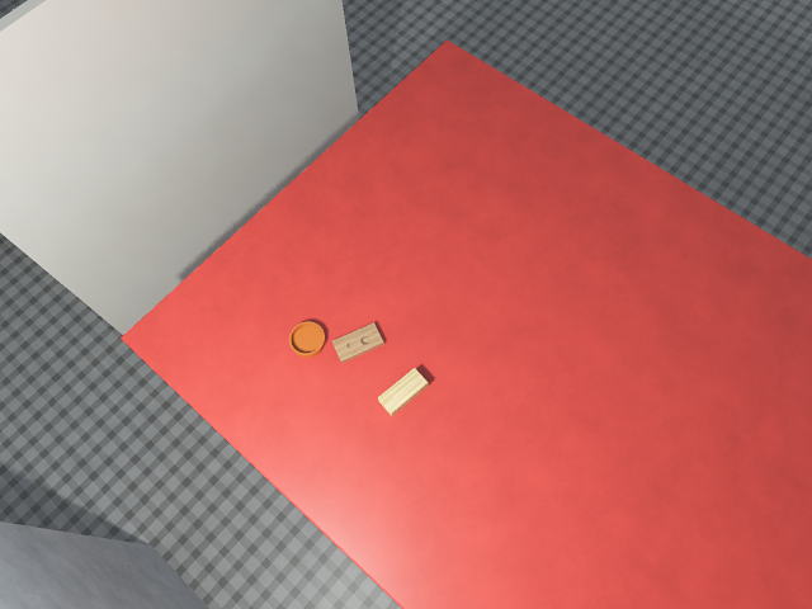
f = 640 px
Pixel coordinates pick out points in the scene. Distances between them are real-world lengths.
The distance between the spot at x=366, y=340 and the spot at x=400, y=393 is 10.1 centimeters.
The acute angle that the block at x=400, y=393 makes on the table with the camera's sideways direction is 40°.
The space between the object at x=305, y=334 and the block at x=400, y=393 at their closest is 11.4 centimeters.
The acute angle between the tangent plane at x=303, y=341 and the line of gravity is 90°.
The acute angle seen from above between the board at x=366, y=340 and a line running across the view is 25°.
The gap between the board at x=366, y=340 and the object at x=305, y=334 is 1.0 centimeters.
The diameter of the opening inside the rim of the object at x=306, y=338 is 4.6 centimeters.
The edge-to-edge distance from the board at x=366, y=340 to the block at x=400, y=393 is 6.1 centimeters.
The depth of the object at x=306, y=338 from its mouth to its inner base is 1.0 centimeters.
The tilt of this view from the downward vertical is 24°.
